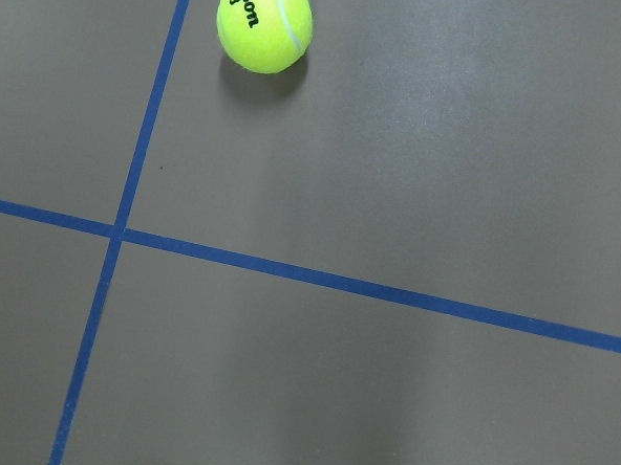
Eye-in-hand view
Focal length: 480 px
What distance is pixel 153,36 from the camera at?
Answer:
About 15.6 in.
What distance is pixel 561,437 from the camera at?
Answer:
About 12.6 in.
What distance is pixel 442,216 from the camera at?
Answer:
About 13.7 in.
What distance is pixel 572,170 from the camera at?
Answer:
About 13.5 in.
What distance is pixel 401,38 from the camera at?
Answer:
About 14.6 in.
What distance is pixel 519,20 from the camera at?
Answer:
About 14.2 in.
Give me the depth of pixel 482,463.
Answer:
About 12.8 in.
